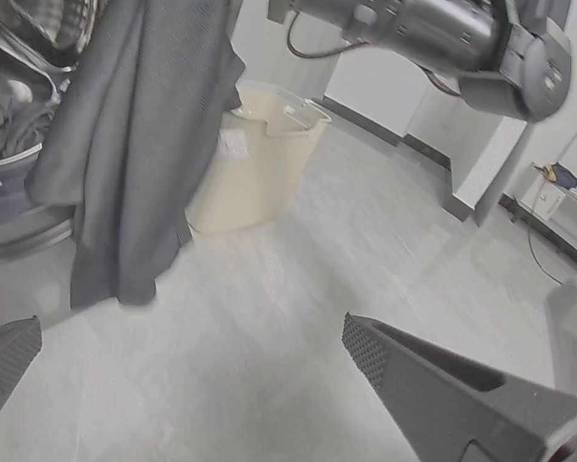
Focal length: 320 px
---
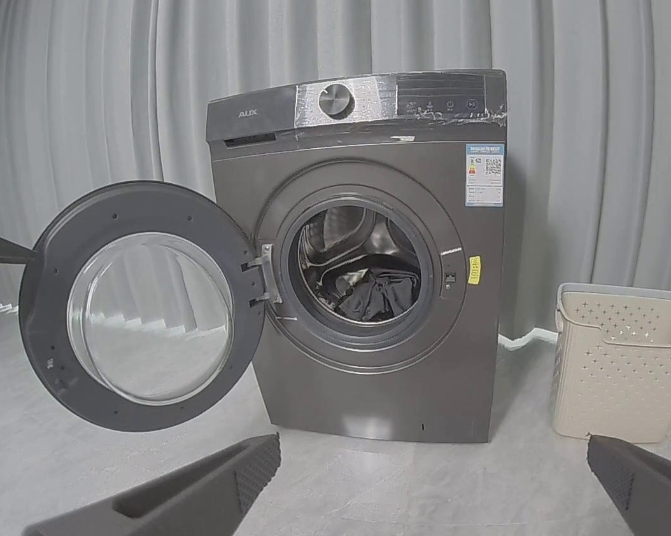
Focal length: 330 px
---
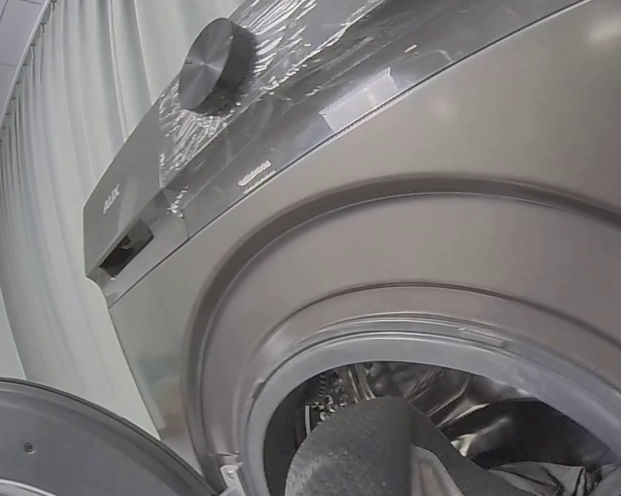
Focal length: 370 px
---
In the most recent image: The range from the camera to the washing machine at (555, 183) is 12.1 cm.
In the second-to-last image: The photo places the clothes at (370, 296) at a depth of 82.7 cm.
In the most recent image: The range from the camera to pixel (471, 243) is 15.0 cm.
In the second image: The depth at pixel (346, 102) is 53.9 cm.
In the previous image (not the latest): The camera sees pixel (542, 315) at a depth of 109.3 cm.
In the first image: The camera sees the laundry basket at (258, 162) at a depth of 76.1 cm.
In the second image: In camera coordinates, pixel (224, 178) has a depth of 69.1 cm.
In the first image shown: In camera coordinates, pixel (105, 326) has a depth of 52.8 cm.
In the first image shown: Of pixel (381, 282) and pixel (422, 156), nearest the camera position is pixel (381, 282).
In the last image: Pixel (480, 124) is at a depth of 13.5 cm.
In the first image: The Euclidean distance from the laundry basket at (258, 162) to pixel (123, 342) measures 49.1 cm.
